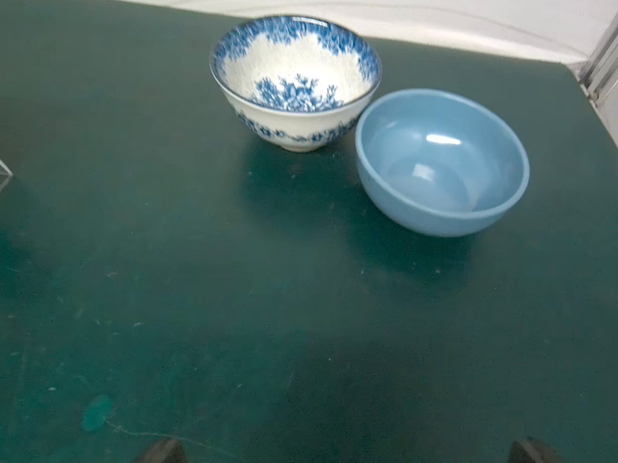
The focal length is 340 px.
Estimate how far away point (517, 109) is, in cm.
35.6
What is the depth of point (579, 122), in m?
0.36
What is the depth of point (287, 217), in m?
0.24
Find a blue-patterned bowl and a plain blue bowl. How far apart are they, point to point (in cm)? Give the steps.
Blue-patterned bowl: at (295, 68), depth ≈ 28.4 cm
Plain blue bowl: at (443, 161), depth ≈ 27.6 cm
Offset across the image ≈ 14.2 cm
Depth offset = 28.4 - 27.6 = 0.8 cm
Distance = sqrt(offset across the image^2 + depth offset^2) = sqrt(14.2^2 + 0.8^2) = 14.2 cm
